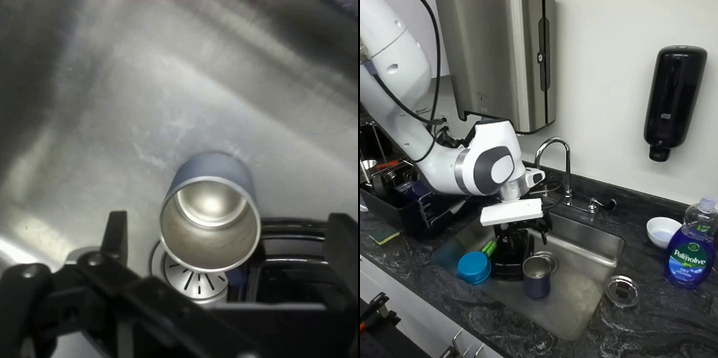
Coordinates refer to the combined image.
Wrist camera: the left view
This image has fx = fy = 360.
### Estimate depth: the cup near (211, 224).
39.2 cm

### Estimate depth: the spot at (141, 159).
38.9 cm

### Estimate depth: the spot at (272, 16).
33.9 cm

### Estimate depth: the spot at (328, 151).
36.0 cm

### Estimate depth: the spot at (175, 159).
38.4 cm

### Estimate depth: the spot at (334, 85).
34.6 cm

